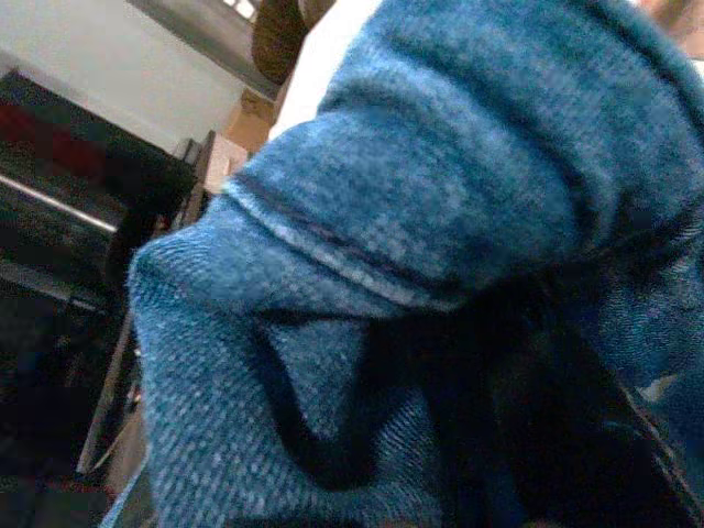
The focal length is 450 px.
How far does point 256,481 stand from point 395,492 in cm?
2.2

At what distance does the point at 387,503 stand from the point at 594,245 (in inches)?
1.95

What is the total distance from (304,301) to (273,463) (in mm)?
21

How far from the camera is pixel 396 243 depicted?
5.6 centimetres

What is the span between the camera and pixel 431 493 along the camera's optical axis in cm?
6.6

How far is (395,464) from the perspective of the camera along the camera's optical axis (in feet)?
0.219

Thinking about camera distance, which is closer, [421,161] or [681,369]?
[421,161]

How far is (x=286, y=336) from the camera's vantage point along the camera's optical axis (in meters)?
0.061

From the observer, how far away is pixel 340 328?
0.063 metres

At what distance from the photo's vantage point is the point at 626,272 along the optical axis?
7.6 centimetres

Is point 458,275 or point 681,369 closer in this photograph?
point 458,275

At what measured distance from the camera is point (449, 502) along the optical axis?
6.7 cm

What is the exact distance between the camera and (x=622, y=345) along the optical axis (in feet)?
0.272

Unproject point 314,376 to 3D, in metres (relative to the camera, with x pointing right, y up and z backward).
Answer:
(-0.006, -0.016, -0.062)

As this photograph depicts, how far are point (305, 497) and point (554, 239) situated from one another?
4.7 cm

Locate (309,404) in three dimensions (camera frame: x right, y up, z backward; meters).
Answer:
(-0.007, -0.019, -0.063)

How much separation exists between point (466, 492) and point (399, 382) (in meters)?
0.019

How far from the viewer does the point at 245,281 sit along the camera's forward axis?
0.058 meters

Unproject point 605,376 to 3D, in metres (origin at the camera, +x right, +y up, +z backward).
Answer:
(0.036, -0.016, -0.063)

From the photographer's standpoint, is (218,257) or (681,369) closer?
(218,257)

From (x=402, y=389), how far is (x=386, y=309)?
0.55 inches
